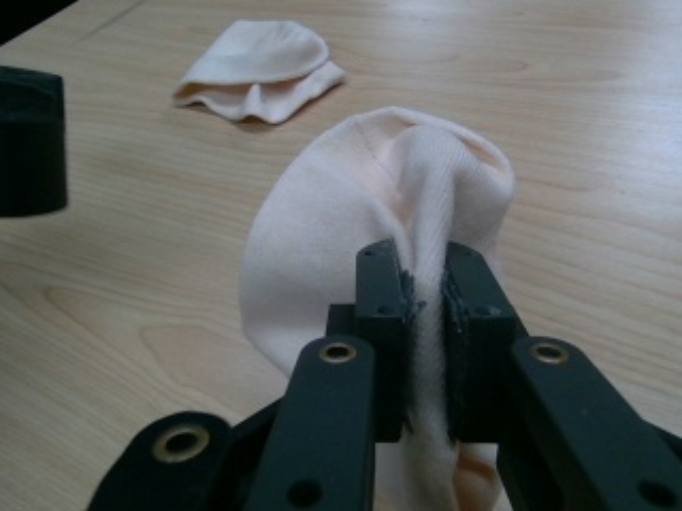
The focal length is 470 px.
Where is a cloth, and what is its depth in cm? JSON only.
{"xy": [265, 69], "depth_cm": 26.4}
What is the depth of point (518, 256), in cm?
18.2
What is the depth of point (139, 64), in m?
0.330
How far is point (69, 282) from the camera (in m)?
0.205
